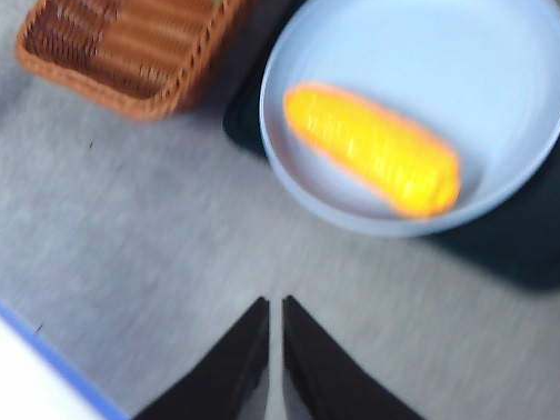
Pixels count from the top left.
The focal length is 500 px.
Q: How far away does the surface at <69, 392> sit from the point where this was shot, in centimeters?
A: 38 cm.
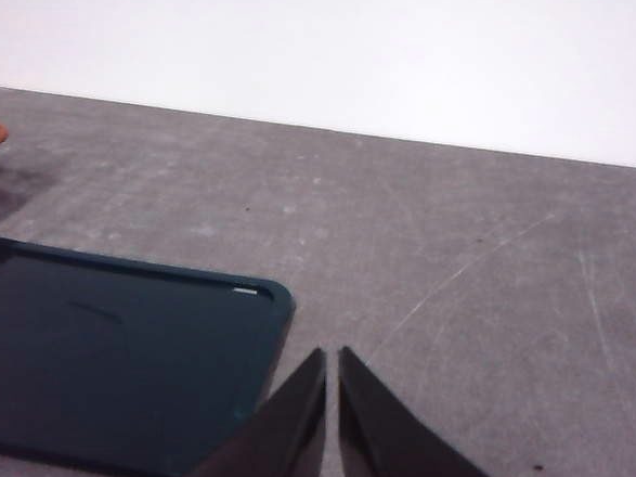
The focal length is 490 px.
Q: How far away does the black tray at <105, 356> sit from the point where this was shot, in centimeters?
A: 29 cm.
